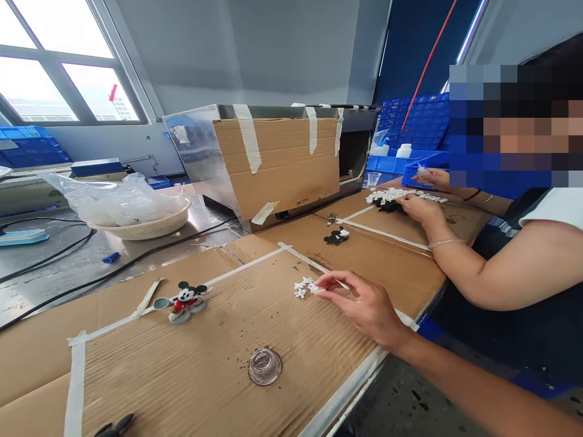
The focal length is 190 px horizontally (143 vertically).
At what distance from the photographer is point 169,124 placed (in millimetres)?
549

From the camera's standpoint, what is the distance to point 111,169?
98.7 centimetres

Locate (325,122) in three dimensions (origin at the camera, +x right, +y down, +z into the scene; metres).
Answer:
(0.089, -0.335, 0.499)

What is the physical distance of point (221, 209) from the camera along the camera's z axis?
725mm

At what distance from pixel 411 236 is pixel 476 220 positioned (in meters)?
0.23

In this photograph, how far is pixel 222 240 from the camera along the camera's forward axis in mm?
526

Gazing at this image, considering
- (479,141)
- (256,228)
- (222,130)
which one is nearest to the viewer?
(222,130)

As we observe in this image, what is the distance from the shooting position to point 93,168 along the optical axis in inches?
36.90

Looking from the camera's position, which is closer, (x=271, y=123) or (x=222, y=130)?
(x=222, y=130)

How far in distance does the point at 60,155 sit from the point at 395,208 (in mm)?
3319

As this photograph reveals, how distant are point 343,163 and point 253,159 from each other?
20.17 inches

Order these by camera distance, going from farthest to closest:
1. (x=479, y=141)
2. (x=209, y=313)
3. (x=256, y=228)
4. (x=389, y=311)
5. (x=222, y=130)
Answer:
(x=479, y=141), (x=256, y=228), (x=222, y=130), (x=209, y=313), (x=389, y=311)

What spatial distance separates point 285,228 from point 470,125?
0.93 metres

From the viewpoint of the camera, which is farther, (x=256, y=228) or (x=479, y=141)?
(x=479, y=141)

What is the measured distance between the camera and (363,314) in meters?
0.23

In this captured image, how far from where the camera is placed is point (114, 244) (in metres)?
0.54

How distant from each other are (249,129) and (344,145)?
0.48 metres

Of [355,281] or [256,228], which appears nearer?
[355,281]

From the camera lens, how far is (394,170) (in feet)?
3.46

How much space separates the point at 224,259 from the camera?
445 mm

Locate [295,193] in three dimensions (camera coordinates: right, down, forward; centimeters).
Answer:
(1.1, -9.1, 52.5)

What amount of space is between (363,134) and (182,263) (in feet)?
2.62

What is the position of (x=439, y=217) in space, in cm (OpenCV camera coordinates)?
(34.8, -0.5, 45.4)
